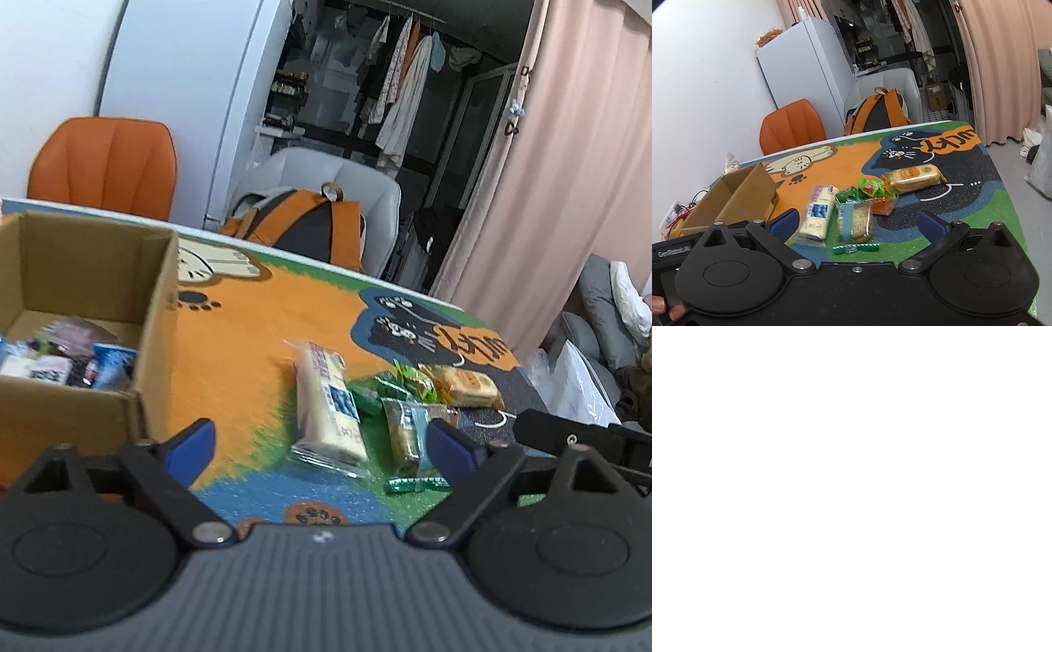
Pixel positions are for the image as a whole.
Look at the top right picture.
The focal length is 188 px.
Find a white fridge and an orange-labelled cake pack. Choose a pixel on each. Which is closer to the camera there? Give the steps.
White fridge: pixel (806, 75), depth: about 114.8 cm
Orange-labelled cake pack: pixel (914, 177), depth: about 28.4 cm
Comparison: 28.4 < 114.8
Closer: orange-labelled cake pack
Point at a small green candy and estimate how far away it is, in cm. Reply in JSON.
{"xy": [855, 248], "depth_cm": 23.1}
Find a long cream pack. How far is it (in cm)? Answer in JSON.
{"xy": [817, 212], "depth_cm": 28.8}
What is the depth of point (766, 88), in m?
1.266
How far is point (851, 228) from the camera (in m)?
0.235
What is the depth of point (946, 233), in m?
0.076
